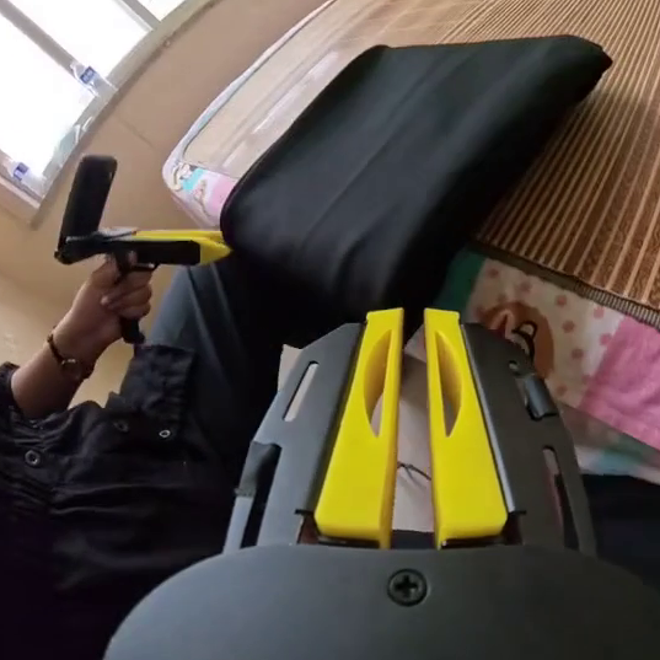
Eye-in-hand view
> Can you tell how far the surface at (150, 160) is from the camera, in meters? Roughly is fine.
Approx. 1.22m
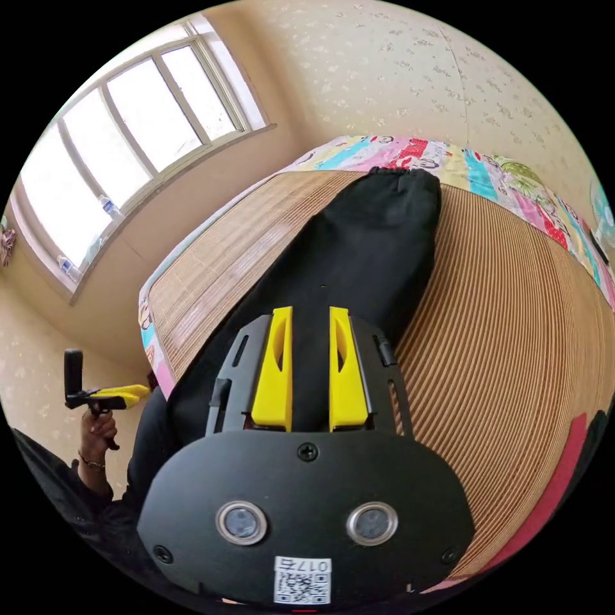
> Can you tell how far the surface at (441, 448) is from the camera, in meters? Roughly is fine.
Approx. 0.13m
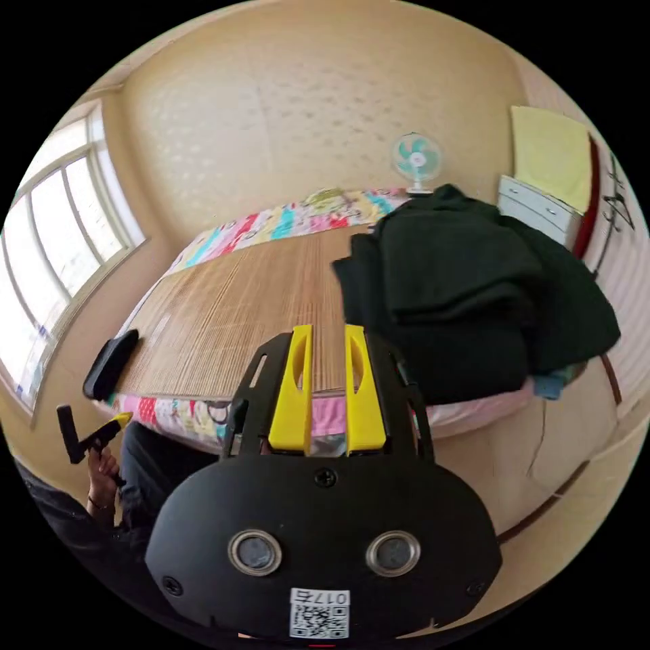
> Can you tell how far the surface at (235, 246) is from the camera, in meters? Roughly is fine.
Approx. 0.94m
